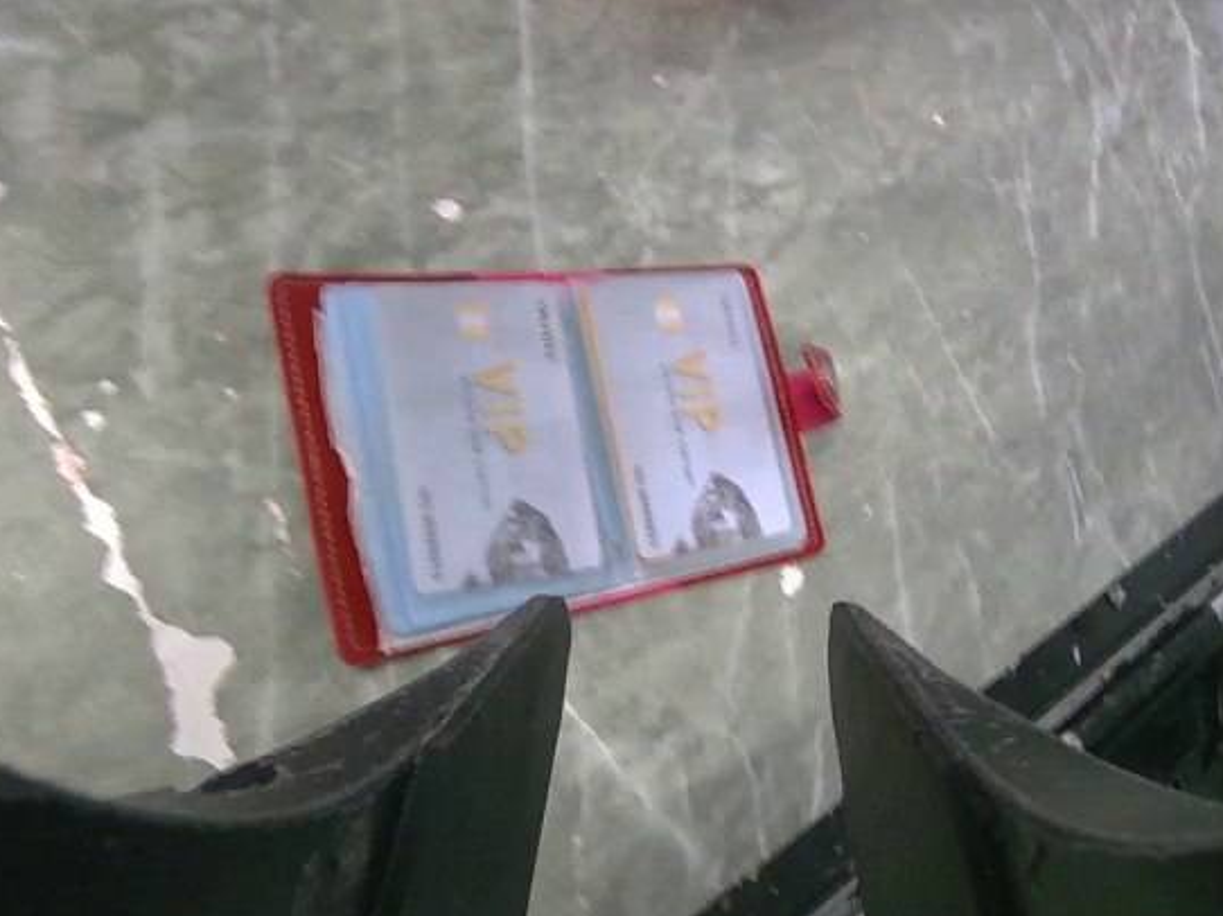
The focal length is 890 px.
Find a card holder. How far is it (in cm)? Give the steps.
Pixel: (583, 436)
Opposite edges: (303, 472), (834, 374)
Size in the image = sqrt((834 - 303)^2 + (472 - 374)^2) = 540 px
Physical size ≈ 15.6 cm
Depth = focal length * physical size / size in the image = 890 * 15.6 / 540 = 25.7 cm
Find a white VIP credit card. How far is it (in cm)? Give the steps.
Pixel: (693, 418)
Opposite edges: (661, 274), (721, 550)
Size in the image = sqrt((721 - 661)^2 + (550 - 274)^2) = 282 px
Physical size ≈ 8.9 cm
Depth = focal length * physical size / size in the image = 890 * 8.9 / 282 = 28.1 cm
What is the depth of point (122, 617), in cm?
20.9
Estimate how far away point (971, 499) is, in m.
0.345
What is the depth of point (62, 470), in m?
0.208
